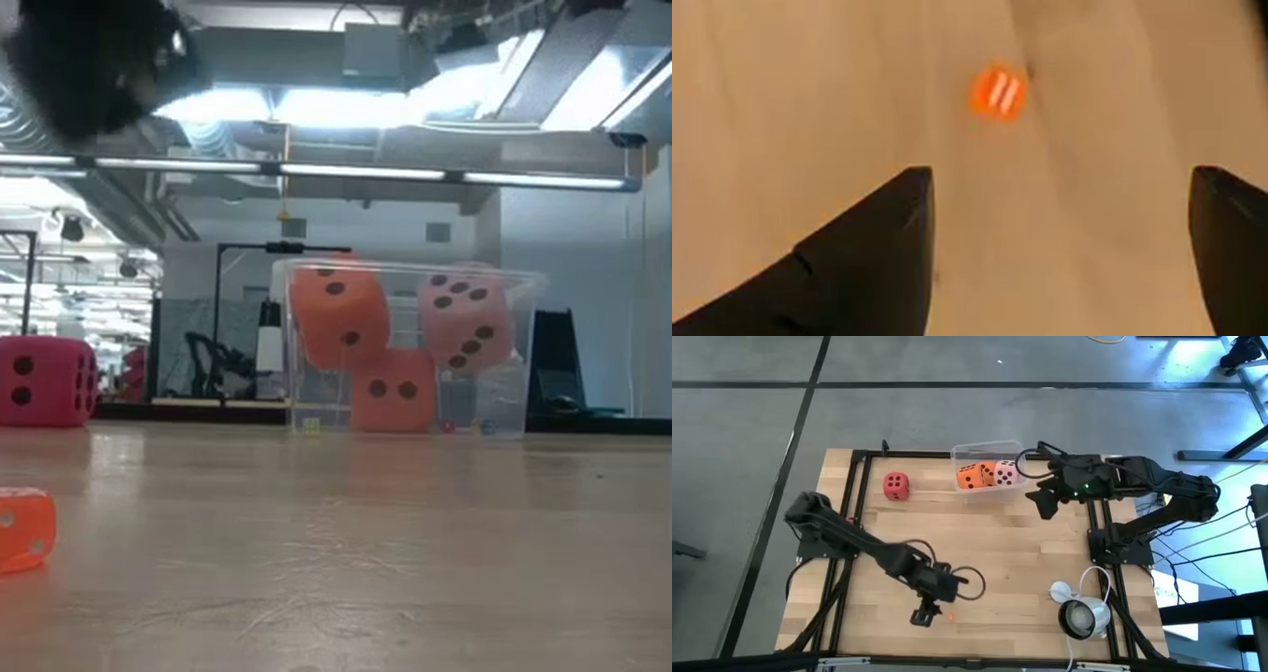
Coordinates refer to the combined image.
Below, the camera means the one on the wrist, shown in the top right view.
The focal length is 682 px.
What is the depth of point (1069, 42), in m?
0.254
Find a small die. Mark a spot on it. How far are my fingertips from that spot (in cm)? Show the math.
Where the fingertips would meet: at (1056, 198), depth ≈ 11.0 cm
Small die: at (998, 93), depth ≈ 23.7 cm
Ahead = object depth - fingertip depth = 23.7 - 11.0 = 12.7 cm
Right of the fingertips ≈ -0.8 cm
Down from the fingertips ≈ -1.4 cm
Distance = √(ahead² + right² + down²) = √(12.7² + (-0.8)² + (-1.4)²) = 12.8 cm
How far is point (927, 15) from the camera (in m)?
0.239
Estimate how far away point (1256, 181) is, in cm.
27.1
